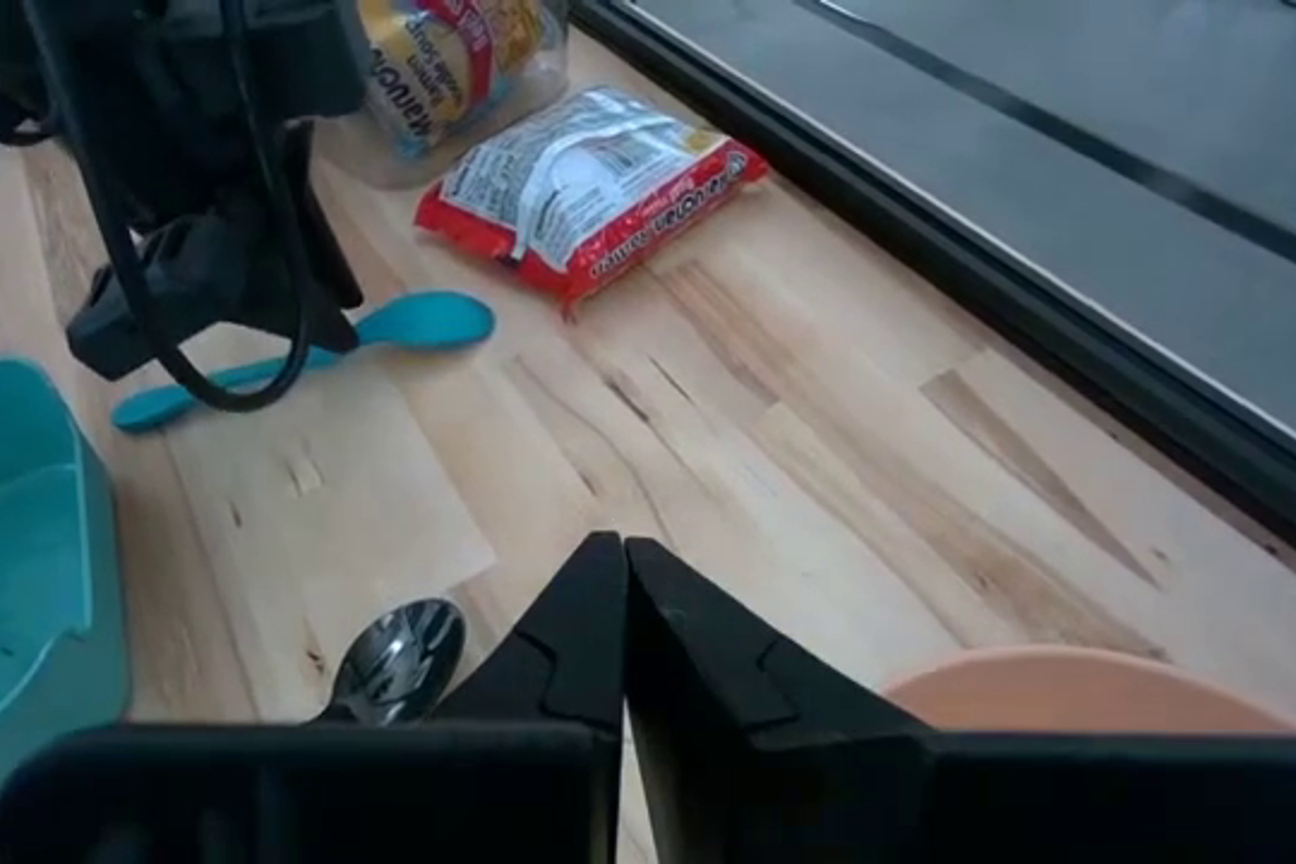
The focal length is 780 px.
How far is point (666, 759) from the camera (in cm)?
7.8
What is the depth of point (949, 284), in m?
0.339
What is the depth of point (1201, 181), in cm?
163.2
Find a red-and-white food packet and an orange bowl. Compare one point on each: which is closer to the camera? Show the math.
Red-and-white food packet: pixel (589, 186), depth ≈ 34.7 cm
Orange bowl: pixel (1093, 697), depth ≈ 17.6 cm
Depths: 17.6 < 34.7
Closer to the camera: orange bowl
